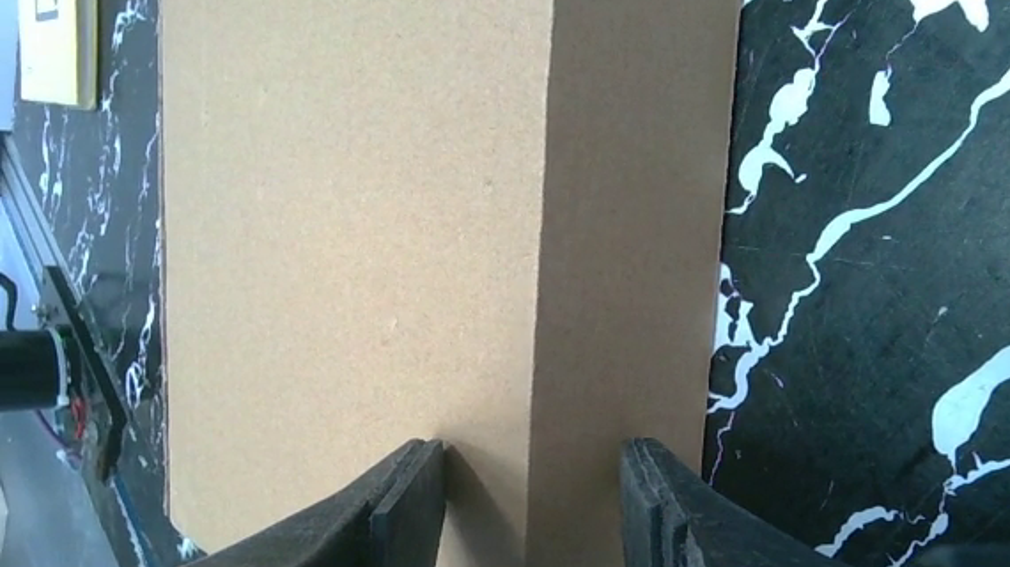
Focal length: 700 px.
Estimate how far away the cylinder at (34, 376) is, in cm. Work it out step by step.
Physical size ≈ 5.7 cm
Edge pixels: (34, 332), (34, 408)
Size in the image = 408 − 332 = 76 px
Depth = focal length × physical size / size in the image = 700 × 5.7 / 76 = 52.5 cm
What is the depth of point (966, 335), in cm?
13.6
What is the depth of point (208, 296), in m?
0.216
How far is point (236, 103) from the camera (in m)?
0.196
